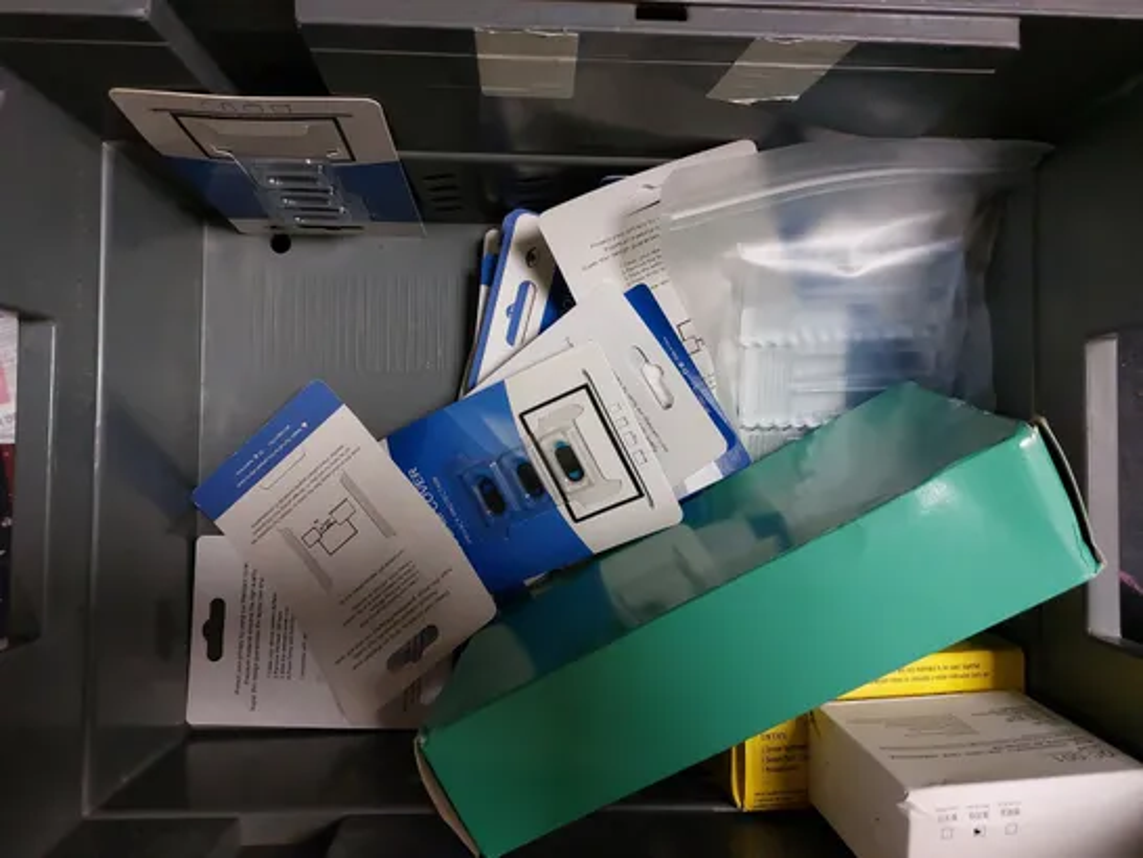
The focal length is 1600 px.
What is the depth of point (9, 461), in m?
0.610
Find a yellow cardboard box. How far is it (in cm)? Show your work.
Location: (788, 741)
Endpoints: (731, 785), (1012, 645)
Size in the image = √((1012 - 731)² + (785 - 645)²) = 314 px
Physical size ≈ 12.5 cm
Depth = focal length · physical size / size in the image = 1600 · 12.5 / 314 = 63.7 cm
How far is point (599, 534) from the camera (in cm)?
69.2
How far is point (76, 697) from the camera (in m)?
0.622
